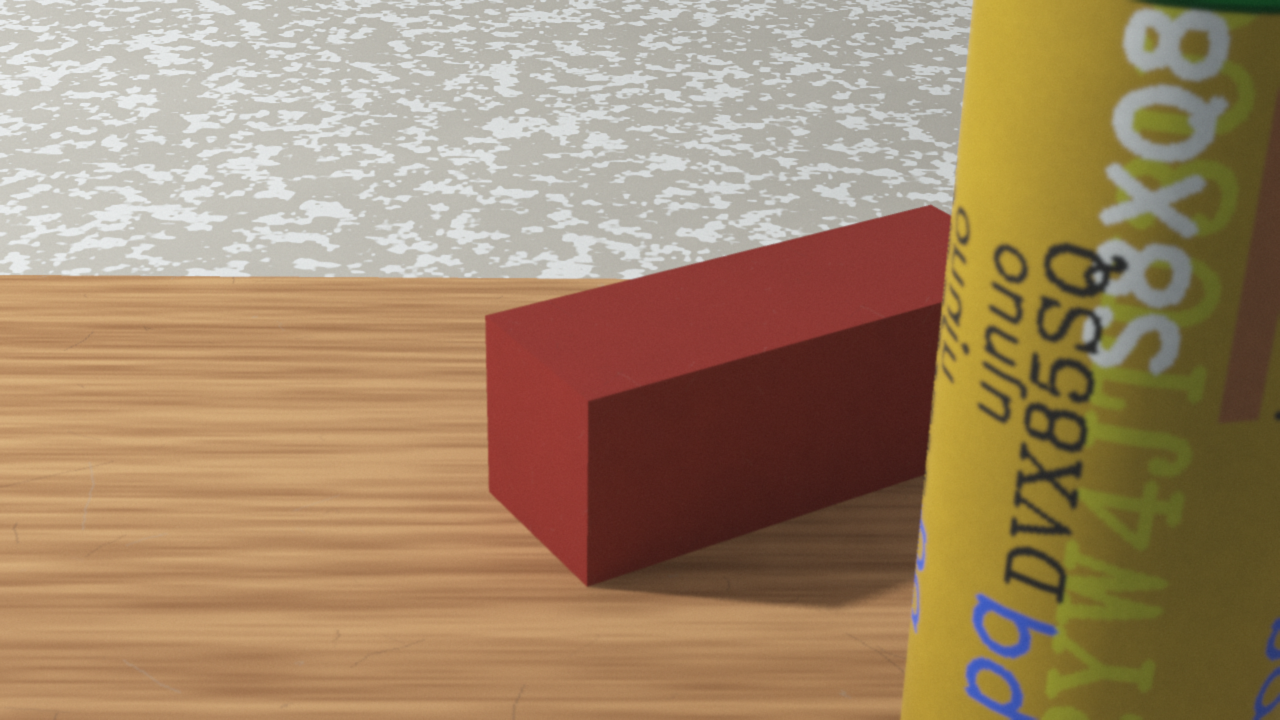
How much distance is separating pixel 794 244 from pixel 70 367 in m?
0.152

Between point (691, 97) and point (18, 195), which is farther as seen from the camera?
point (691, 97)

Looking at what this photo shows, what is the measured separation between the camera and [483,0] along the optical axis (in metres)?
0.631

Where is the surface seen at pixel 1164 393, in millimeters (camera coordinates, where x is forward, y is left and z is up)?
(230, -62, -4)

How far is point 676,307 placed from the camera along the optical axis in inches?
13.84

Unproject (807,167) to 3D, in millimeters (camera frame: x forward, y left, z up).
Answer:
(510, -44, 50)

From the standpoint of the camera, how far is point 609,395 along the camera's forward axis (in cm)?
32.2

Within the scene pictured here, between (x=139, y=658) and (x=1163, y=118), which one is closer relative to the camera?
(x=1163, y=118)

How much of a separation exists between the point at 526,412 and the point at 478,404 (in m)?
0.054

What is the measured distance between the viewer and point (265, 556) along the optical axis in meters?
0.344

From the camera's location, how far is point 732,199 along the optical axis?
0.490 metres

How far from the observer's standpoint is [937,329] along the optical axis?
35.8 centimetres

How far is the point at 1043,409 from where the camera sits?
0.779 ft

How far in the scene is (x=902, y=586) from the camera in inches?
13.36

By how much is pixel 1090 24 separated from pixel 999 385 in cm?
4.8

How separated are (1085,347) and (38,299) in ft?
0.901

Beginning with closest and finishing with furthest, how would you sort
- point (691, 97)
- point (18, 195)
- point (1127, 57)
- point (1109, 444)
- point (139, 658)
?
point (1127, 57) → point (1109, 444) → point (139, 658) → point (18, 195) → point (691, 97)
